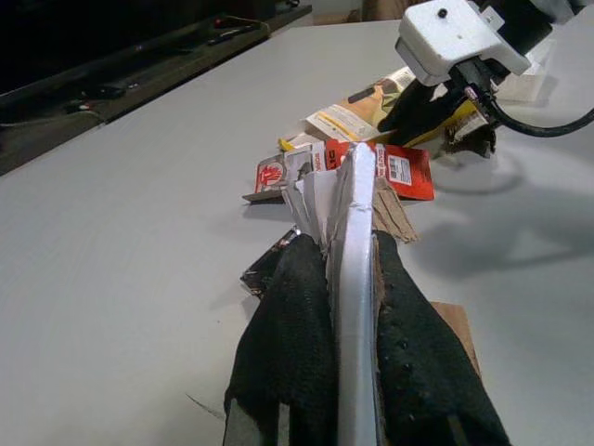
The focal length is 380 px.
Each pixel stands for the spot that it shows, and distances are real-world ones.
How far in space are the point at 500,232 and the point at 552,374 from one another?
10.5cm

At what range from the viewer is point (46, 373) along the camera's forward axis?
0.746 feet

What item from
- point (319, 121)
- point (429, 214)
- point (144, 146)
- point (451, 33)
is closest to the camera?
point (451, 33)

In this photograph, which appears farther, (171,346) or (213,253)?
(213,253)

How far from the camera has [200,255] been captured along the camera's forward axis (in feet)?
0.96

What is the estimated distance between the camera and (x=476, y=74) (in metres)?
0.22

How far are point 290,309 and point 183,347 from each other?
18.3 centimetres

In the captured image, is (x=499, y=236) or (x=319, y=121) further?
(x=319, y=121)

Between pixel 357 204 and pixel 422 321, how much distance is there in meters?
0.03

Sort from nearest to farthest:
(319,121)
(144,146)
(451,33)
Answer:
1. (451,33)
2. (319,121)
3. (144,146)

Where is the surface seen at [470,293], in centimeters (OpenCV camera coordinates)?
(9.9, 3.9, 22.4)

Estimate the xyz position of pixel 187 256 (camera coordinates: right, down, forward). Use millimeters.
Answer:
(-90, 23, 292)

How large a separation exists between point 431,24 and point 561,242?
16.1 centimetres

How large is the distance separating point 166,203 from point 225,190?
2.24 inches

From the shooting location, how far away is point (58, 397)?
0.699 feet

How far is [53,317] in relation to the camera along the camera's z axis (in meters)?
0.26

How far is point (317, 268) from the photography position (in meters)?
0.08

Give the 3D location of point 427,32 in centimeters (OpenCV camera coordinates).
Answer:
(7.2, -11.3, 21.5)

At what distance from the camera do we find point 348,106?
1.169ft

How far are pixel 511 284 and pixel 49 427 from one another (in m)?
0.27

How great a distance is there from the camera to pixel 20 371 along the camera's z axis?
0.23 m

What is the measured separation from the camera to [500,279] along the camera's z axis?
229 millimetres

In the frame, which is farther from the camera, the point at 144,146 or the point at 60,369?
the point at 144,146
